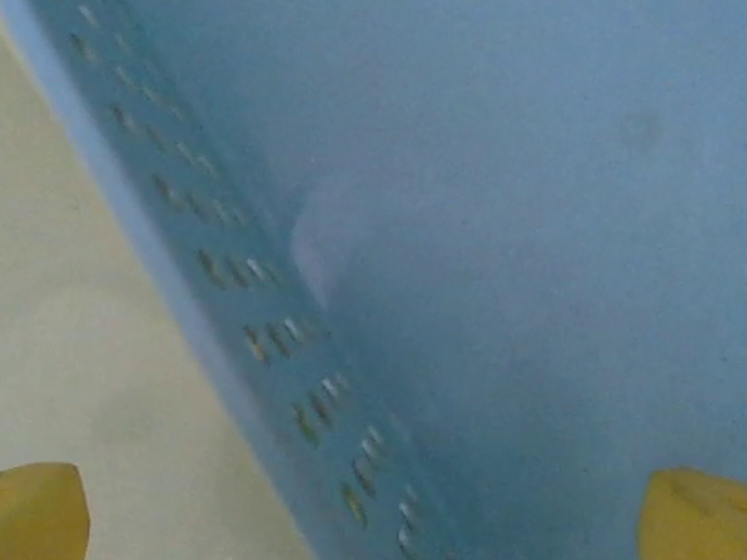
Input: How far does the blue basket @ (593, 79) sit from the gripper fingertips, in millimeters? A rough figure will do.
Output: The straight-line distance between the gripper tips and the blue basket @ (593, 79) is 136 mm.
